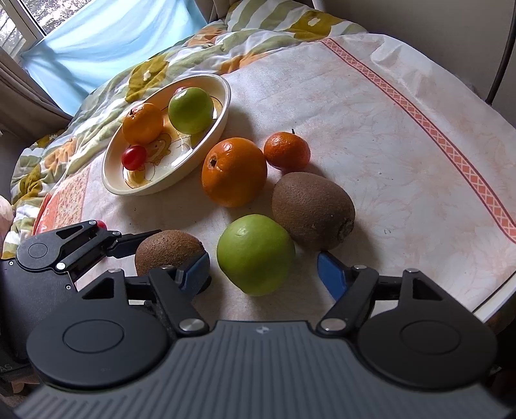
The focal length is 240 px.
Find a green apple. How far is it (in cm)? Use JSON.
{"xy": [255, 255], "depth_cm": 12.2}
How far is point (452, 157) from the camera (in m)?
0.169
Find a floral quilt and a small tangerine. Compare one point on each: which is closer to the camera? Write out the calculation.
Floral quilt: pixel (193, 54), depth ≈ 74.7 cm
Small tangerine: pixel (286, 151), depth ≈ 19.1 cm
Comparison: 19.1 < 74.7
Answer: small tangerine
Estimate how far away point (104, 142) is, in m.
0.761
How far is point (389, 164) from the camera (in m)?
0.189
